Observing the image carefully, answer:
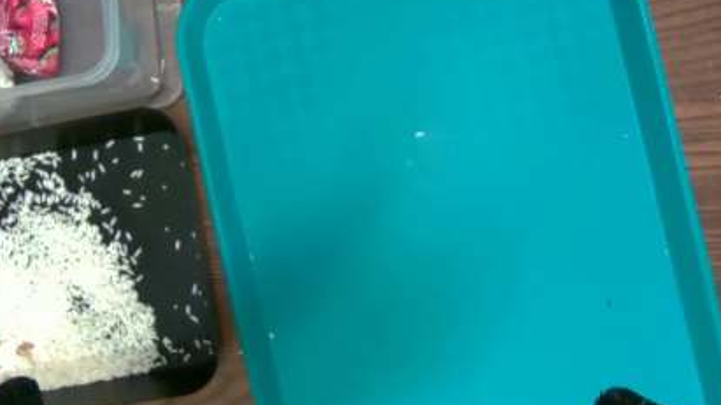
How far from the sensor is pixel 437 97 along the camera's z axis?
0.389 meters

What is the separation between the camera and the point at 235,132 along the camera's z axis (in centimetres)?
39.2

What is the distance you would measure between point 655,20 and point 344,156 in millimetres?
224

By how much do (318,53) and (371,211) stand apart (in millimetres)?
114

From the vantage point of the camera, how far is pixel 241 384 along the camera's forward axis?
39.2 centimetres

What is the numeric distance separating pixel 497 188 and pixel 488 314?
85 millimetres

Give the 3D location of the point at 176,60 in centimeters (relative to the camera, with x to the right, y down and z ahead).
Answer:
(-12.7, -9.7, 38.4)

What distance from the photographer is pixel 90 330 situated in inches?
15.54

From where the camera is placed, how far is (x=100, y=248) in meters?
0.395

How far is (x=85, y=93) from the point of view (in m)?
0.314

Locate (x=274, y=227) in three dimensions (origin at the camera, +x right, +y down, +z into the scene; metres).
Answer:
(-0.060, 0.017, 0.392)

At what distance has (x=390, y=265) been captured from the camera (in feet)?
1.279

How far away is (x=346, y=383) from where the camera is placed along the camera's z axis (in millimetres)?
391

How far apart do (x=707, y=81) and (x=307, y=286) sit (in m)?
0.297

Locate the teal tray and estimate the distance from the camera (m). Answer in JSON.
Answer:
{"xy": [460, 244], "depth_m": 0.389}
